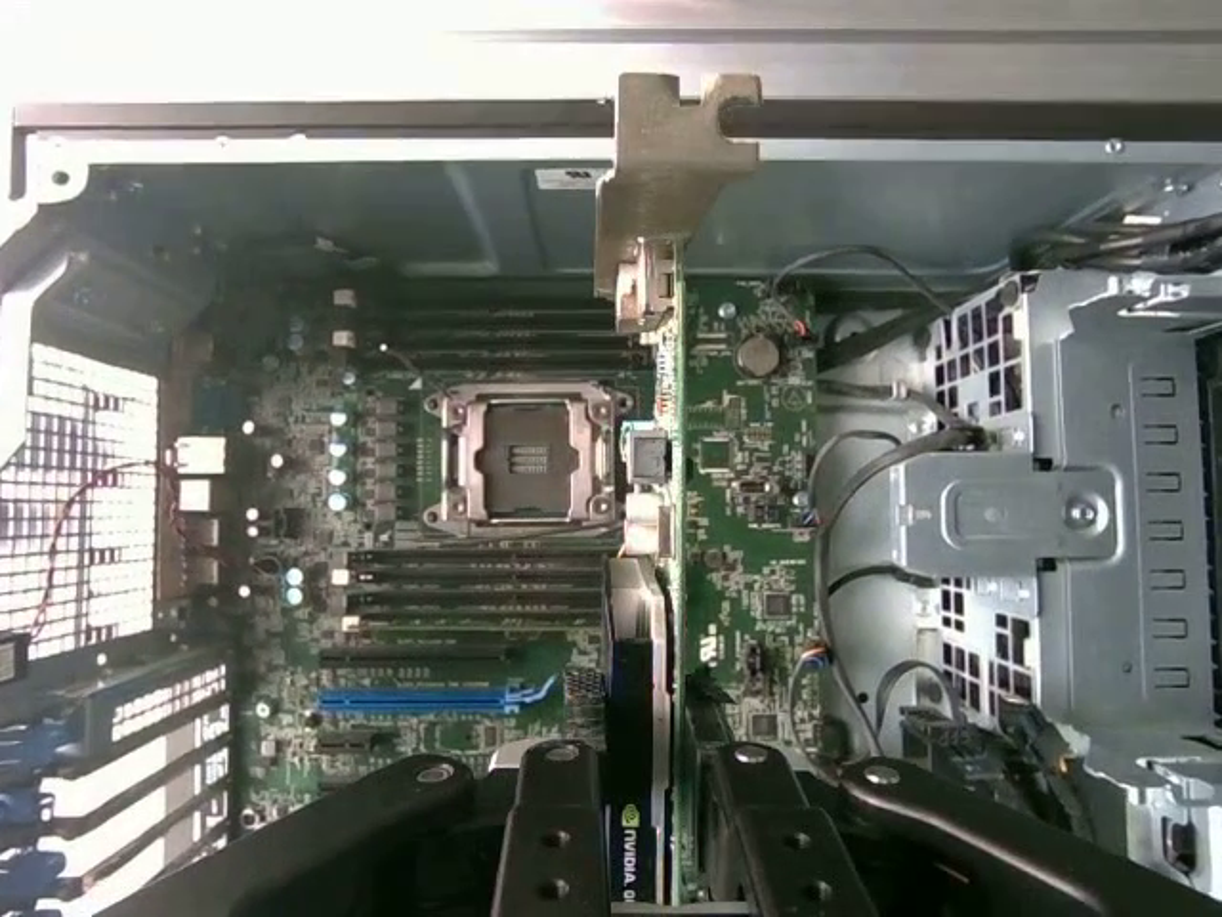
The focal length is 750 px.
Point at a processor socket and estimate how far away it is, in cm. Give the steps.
Pixel: (527, 447)
Edges: (526, 384), (526, 524)
Size in the image = 524 − 384 = 140 px
Actual size ≈ 6.9 cm
Depth = focal length × actual size / size in the image = 750 × 6.9 / 140 = 37.0 cm
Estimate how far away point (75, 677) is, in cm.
27.2
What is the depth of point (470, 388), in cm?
37.2
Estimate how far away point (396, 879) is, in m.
0.090
